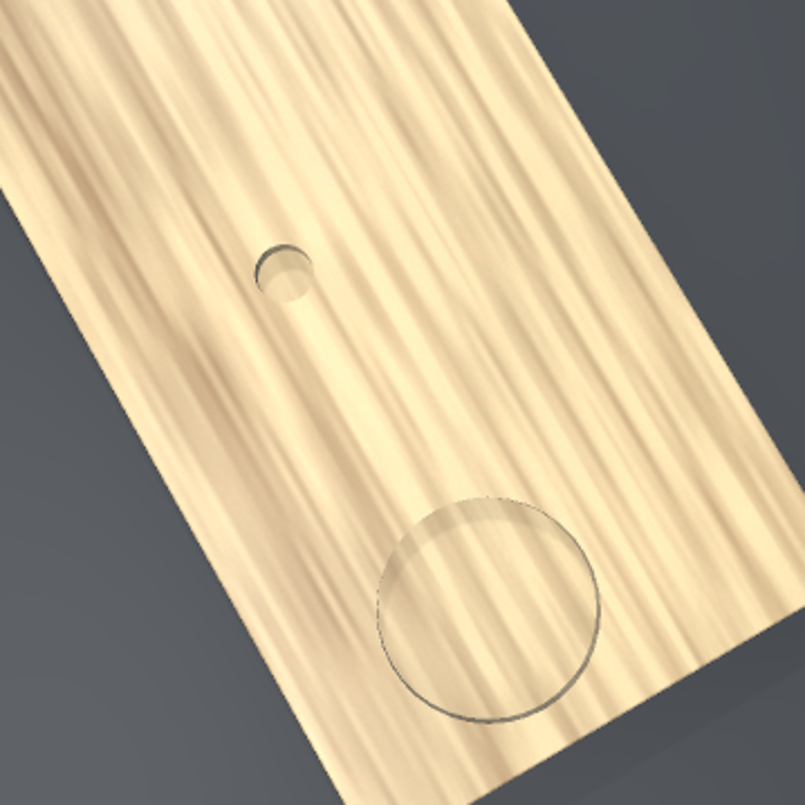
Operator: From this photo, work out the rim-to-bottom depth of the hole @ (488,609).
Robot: ~0.6 centimeters
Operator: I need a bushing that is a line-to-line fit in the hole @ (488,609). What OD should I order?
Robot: ~4.9 centimeters
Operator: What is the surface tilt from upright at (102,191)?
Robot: ~90°
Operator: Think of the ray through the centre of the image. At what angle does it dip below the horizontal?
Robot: ~85°
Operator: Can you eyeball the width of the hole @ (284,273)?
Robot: ~1.3 centimeters
